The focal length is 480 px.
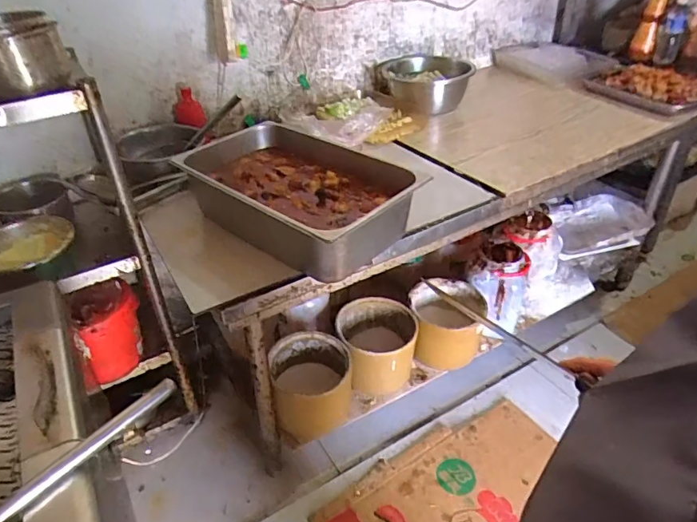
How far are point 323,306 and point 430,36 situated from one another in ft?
3.749

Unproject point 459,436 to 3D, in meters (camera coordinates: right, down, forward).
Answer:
(0.330, 0.533, 1.484)

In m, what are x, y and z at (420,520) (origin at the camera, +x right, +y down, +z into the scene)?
(0.191, 0.699, 1.312)

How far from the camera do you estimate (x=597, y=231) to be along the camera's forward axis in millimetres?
1812

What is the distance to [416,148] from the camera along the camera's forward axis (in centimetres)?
148.2

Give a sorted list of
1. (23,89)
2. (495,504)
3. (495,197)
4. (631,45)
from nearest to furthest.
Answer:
(23,89), (495,197), (495,504), (631,45)

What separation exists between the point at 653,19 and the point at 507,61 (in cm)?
49.6

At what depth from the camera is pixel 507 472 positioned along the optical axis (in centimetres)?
141.7

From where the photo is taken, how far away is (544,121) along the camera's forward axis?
5.172ft

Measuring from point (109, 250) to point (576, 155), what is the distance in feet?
4.442

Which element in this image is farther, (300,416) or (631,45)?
(631,45)

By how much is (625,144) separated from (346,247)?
1013 mm

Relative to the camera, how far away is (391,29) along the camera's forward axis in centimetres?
173.0

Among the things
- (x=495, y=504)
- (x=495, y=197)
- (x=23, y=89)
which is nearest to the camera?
(x=23, y=89)

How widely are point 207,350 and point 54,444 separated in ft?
3.536

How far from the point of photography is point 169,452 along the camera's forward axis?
1401 millimetres

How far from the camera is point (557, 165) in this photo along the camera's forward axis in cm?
137.8

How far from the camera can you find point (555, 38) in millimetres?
2189

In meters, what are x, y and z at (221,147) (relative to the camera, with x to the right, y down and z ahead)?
(-0.325, -0.291, 1.195)

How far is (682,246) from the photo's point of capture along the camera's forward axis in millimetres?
2215

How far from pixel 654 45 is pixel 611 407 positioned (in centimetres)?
200.8

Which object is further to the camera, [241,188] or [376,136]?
[376,136]

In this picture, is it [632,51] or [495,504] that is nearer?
[495,504]
